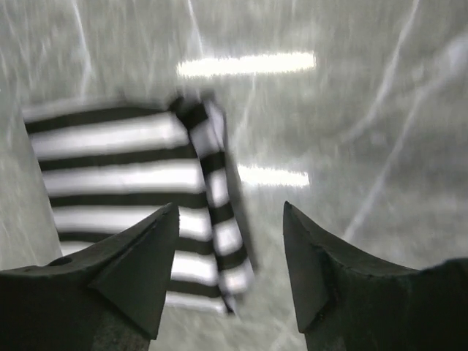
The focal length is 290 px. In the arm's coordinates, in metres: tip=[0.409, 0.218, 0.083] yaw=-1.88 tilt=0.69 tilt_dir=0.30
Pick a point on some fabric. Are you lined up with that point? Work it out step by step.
Fabric: at (118, 160)
Going straight down, the gripper lands at: (273, 172)
Gap right in the picture ≈ -0.124 m
Gap up in the picture ≈ 0.000 m
Picture right, in the arm's axes = (cos(yaw), sin(yaw)) = (cos(-1.88), sin(-1.88)) = (-0.304, -0.953)
Picture up, in the arm's axes = (-sin(yaw), cos(yaw)) = (0.953, -0.304)
Move = gap right × picture right + gap up × picture up = -0.124 × (-0.304, -0.953) + 0.000 × (0.953, -0.304) = (0.038, 0.118) m
Target = tip + move = (0.409, 0.218) + (0.038, 0.118) = (0.447, 0.336) m
Distance to move = √(0.038² + 0.118²) = 0.124 m
Lined up (within 0.02 m)? 0.124 ≥ 0.02, so no
